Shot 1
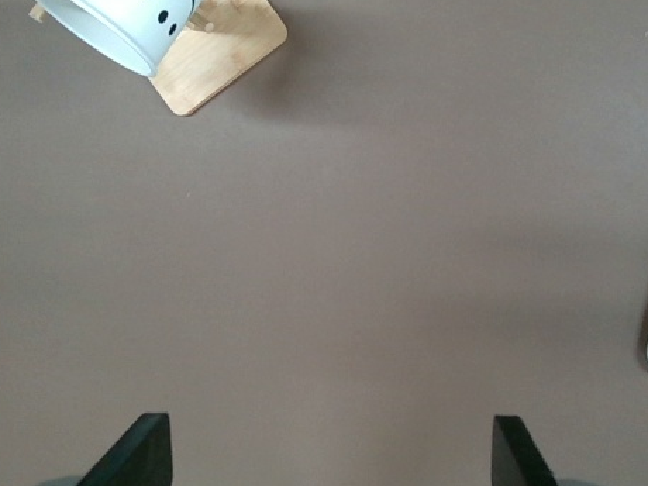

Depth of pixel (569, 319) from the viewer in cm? 62.2 cm.
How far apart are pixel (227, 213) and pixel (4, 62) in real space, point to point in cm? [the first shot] 31.3 cm.
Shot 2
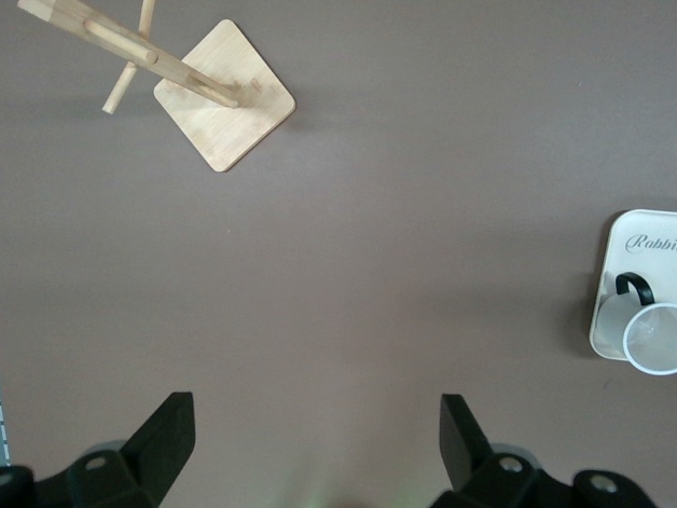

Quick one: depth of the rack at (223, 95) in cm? 54.5 cm.
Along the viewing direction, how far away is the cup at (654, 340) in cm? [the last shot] 58.3 cm.
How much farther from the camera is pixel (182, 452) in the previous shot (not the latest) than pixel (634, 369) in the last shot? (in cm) 9.5 cm.
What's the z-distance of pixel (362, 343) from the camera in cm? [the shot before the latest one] 65.8 cm.
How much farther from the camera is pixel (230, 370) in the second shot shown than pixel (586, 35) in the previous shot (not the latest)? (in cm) 12.4 cm.
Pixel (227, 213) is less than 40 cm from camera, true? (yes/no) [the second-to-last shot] No.
